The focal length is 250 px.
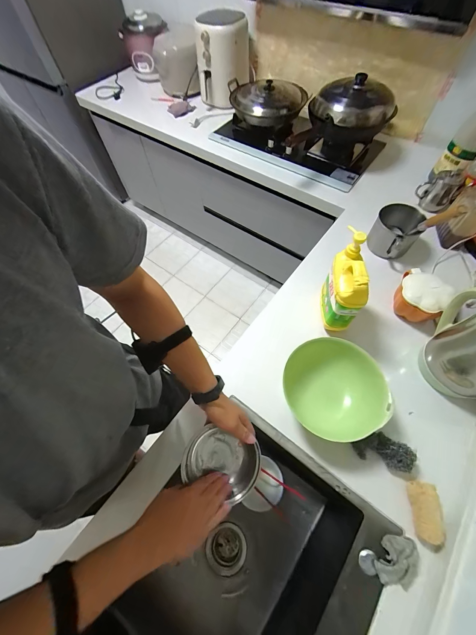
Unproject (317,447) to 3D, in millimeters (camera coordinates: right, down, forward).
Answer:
(184, 302, 585)

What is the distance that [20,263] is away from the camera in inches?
7.55

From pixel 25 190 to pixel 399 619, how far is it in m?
0.828

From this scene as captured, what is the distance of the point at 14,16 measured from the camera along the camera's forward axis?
109.4cm

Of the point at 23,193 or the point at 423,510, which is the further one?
the point at 423,510

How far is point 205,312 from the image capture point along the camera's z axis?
165.7 centimetres

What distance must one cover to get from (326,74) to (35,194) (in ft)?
5.075

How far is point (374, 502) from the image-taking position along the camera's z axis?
532mm

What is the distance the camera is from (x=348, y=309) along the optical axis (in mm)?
596

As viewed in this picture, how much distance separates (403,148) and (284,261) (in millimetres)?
723

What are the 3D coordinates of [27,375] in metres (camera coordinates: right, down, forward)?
(-0.178, 0.049, 0.213)

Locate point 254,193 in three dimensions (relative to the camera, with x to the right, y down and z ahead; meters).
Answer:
(0.079, -0.584, 1.185)

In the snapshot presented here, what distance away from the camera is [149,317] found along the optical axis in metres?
0.430

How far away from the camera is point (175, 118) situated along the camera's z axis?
1.264 m

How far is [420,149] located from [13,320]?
1503mm

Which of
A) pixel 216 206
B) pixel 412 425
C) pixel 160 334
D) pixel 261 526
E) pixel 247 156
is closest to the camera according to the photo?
pixel 160 334

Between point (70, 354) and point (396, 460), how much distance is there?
644mm

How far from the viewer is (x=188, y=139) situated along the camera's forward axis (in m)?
1.164

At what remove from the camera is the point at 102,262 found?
0.294 meters

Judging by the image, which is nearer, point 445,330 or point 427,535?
point 427,535

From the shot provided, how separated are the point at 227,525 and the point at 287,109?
1.460 metres

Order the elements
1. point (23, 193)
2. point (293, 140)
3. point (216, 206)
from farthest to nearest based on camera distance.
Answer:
point (216, 206), point (293, 140), point (23, 193)

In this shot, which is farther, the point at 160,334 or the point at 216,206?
the point at 216,206
